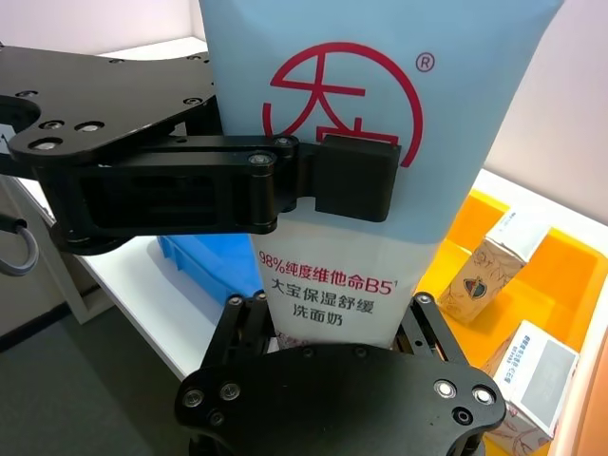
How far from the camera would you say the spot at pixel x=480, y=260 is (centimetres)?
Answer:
Maybe 29.1 centimetres.
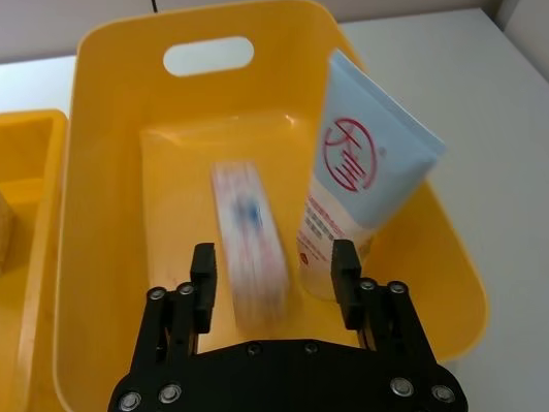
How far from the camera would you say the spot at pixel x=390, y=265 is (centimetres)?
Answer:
Maybe 25.7 centimetres.
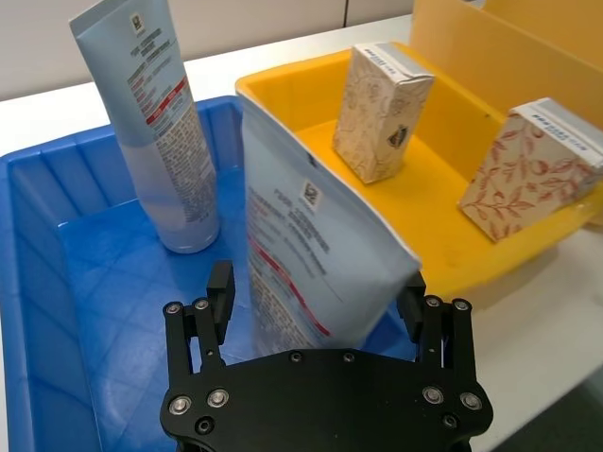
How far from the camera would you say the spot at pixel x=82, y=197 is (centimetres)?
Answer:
Maybe 27.4 centimetres.
